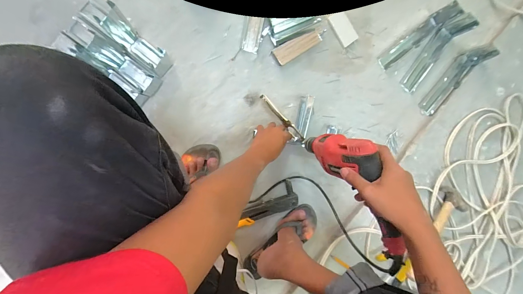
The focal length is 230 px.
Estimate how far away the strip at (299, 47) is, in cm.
65.4
